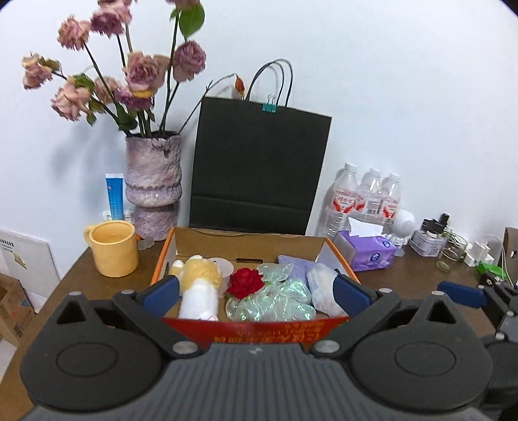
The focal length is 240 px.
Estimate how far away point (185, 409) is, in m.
0.036
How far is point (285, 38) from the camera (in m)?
0.449
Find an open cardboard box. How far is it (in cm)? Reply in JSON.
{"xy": [245, 241], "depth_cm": 49.3}
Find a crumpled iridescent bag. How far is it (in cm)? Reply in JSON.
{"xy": [275, 301], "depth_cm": 35.0}
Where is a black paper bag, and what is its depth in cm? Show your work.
Position in the image: (259, 168)
Edge pixels: (195, 139), (325, 152)
Apparent span = √((325 - 195)² + (152 - 139)²) = 131 px
Physical span ≈ 25.2 cm
Depth = focal length × physical span / apparent span = 240 × 25.2 / 131 = 46.2 cm
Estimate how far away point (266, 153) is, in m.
0.453
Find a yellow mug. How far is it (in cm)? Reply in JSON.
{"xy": [111, 247], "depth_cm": 36.8}
